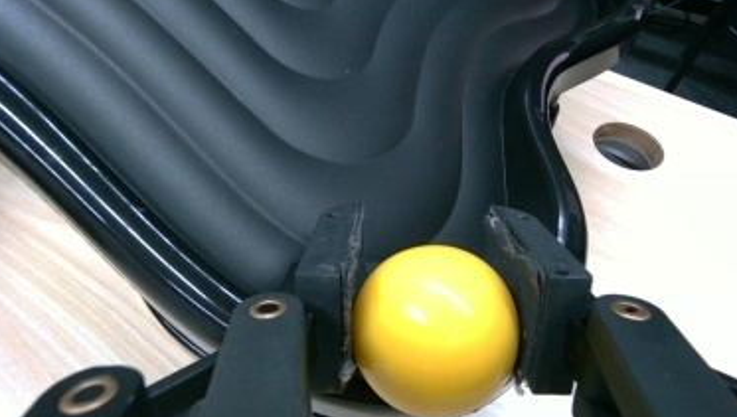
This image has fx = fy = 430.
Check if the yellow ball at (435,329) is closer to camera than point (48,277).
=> yes
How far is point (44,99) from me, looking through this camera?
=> around 111 mm
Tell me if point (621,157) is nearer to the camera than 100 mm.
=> no
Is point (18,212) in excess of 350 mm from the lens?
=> no
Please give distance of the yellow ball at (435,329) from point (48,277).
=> around 247 mm
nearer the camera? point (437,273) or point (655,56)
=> point (437,273)
